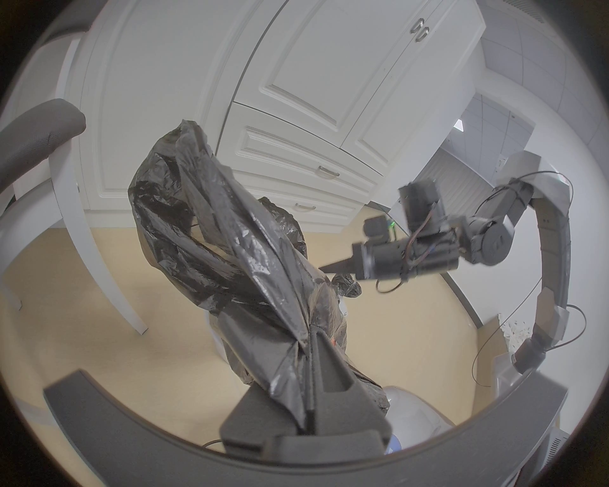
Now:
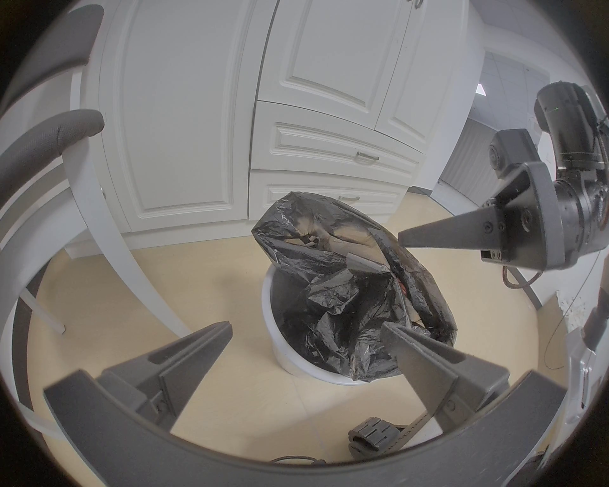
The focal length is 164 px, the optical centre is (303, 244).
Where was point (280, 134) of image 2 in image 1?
[248, 138]
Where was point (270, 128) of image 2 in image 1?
[239, 130]
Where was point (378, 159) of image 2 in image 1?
[338, 175]
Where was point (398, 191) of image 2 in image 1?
[354, 206]
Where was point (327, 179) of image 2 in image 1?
[287, 186]
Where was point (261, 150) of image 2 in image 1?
[227, 150]
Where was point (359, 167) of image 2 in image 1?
[319, 180]
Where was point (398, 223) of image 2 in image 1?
[351, 234]
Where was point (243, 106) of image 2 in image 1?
[219, 104]
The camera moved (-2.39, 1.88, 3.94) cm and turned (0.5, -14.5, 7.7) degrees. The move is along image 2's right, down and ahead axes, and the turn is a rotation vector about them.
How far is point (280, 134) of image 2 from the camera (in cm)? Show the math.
In image 1: (248, 138)
Lens distortion: too large to triangulate
Depth by eye ≈ 38.7 cm
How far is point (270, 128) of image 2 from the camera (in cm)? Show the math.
In image 1: (239, 130)
Lens distortion: too large to triangulate
Depth by eye ≈ 36.5 cm
